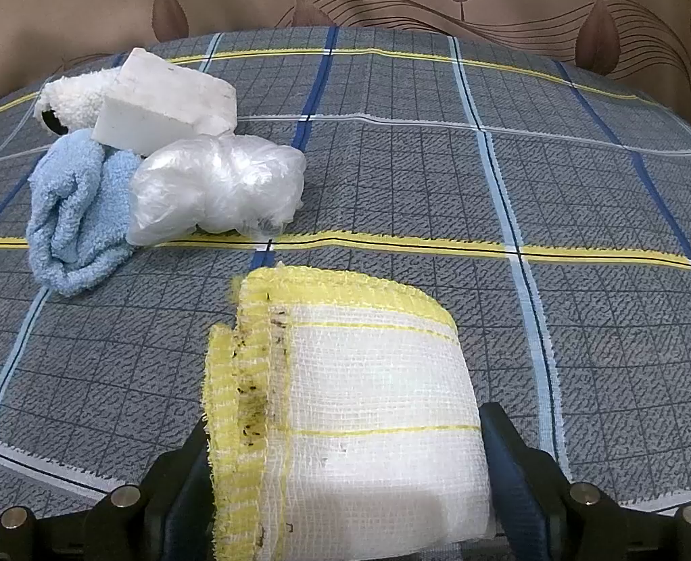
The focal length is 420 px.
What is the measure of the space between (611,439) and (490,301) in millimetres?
66

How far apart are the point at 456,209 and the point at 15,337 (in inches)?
8.17

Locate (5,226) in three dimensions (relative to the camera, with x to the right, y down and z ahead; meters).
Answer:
(-0.213, -0.038, 0.196)

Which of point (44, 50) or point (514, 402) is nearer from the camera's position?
point (514, 402)

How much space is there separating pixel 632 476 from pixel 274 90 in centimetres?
29.7

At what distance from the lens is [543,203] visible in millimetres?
184

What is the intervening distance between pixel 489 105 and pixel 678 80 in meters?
0.27

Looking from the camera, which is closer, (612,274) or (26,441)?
(26,441)

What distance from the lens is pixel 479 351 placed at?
13.2 centimetres

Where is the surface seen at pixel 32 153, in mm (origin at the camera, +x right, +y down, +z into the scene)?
(-254, -108, 256)

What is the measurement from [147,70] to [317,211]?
12.5cm

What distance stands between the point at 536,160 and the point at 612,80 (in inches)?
9.35

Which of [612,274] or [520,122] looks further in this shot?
[520,122]

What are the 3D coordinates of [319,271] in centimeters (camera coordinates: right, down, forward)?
(-0.7, -0.2, 11.1)

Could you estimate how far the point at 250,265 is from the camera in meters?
0.16

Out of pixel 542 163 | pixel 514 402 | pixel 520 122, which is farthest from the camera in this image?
pixel 520 122

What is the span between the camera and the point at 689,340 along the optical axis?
126 mm

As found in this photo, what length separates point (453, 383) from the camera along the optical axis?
0.10 m

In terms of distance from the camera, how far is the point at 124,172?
166 millimetres

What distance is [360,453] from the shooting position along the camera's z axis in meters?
0.08

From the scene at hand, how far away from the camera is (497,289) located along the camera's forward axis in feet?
0.49

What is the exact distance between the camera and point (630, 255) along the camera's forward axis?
0.16m

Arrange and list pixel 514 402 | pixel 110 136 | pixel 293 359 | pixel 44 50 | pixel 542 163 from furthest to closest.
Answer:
1. pixel 44 50
2. pixel 542 163
3. pixel 110 136
4. pixel 514 402
5. pixel 293 359
